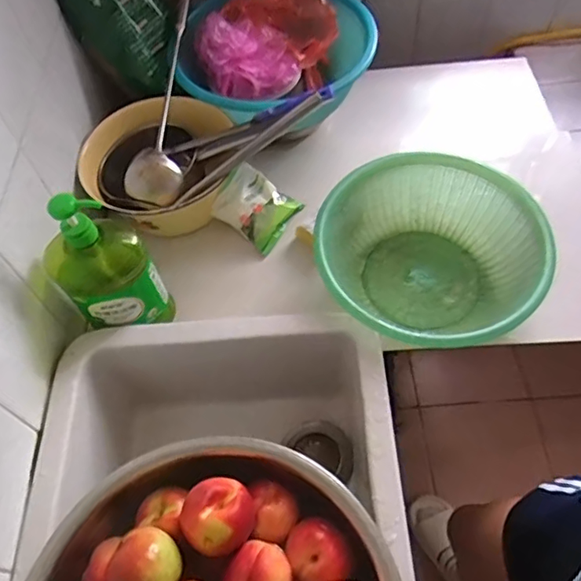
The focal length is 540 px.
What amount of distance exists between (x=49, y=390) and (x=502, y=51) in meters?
1.106

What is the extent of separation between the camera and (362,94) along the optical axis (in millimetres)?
1015

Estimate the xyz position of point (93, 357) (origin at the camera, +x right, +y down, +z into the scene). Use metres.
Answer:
(-0.254, 0.087, 0.700)

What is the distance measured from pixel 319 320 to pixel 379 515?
0.243m

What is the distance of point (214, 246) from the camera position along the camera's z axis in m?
0.857

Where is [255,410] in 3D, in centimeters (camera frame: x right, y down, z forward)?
(-5.8, 20.0, 90.9)

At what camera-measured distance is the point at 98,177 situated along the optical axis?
0.806 m

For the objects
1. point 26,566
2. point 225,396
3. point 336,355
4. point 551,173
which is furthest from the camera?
point 551,173

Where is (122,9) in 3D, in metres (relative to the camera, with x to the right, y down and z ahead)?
(-0.255, -0.425, 0.822)

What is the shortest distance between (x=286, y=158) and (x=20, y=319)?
56.9 centimetres

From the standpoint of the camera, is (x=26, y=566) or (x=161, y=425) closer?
(x=26, y=566)

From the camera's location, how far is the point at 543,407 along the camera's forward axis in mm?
1371

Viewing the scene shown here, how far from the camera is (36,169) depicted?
27.11 inches

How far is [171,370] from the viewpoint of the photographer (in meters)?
0.739

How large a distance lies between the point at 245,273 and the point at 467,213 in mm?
342

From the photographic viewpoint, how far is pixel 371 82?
1.006 meters

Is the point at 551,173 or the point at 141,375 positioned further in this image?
the point at 551,173

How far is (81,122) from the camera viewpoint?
0.849 metres

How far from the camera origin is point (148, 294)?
72.2 centimetres

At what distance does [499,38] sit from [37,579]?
1269mm

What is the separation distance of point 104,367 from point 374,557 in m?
0.407

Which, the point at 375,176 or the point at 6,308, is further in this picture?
the point at 375,176

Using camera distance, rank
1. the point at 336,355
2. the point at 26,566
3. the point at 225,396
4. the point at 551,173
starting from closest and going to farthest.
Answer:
1. the point at 26,566
2. the point at 336,355
3. the point at 225,396
4. the point at 551,173
